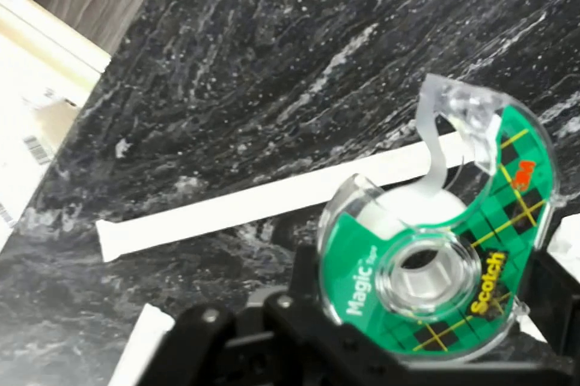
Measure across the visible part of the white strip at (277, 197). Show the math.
Physical span ~ 19.6 cm
Opposite edges: (100, 241), (429, 161)
Span in the image = sqrt((429 - 100)**2 + (241 - 161)**2) = 339 px
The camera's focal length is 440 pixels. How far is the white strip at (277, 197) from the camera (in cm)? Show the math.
Depth = focal length * physical span / span in the image = 440 * 19.6 / 339 = 25.4 cm
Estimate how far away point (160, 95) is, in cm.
23.0
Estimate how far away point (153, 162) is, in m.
0.244
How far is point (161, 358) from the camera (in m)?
0.096
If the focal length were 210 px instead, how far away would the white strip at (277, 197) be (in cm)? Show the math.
Depth = focal length * physical span / span in the image = 210 * 19.6 / 339 = 12.1 cm
